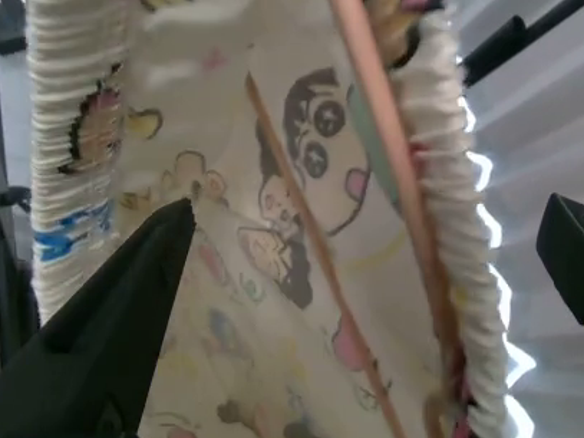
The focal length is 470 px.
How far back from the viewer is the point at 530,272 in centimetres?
122.1

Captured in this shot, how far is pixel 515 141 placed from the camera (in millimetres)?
1302

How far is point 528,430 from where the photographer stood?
1.189m

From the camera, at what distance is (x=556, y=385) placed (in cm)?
111.8

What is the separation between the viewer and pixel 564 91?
3.722ft

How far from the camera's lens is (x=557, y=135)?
1.178 meters

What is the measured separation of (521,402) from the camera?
1.187m

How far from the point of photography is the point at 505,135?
131.8 centimetres

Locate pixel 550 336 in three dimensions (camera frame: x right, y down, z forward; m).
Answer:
(0.664, 0.302, 1.142)

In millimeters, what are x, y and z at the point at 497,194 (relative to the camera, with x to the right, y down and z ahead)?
(605, -74, 1328)

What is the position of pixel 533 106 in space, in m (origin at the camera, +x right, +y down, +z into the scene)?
(0.659, -0.308, 1.218)

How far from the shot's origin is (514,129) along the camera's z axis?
1291mm
